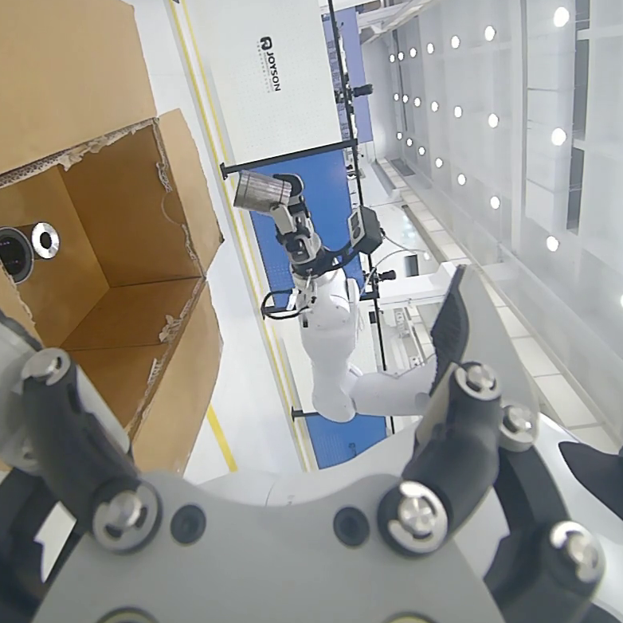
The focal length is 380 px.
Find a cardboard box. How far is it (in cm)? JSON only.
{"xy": [27, 69], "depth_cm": 23.7}
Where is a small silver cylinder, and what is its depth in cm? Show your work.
Position in the image: (257, 192)
Edges: (237, 188), (288, 199)
Span in pixels = √((288 - 237)² + (199 - 188)²) = 52 px
Actual span ≈ 7.1 cm
Depth = focal length × actual span / span in pixels = 380 × 7.1 / 52 = 51.9 cm
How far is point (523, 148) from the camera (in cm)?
592.5
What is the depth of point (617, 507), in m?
0.39
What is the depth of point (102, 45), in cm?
32.6
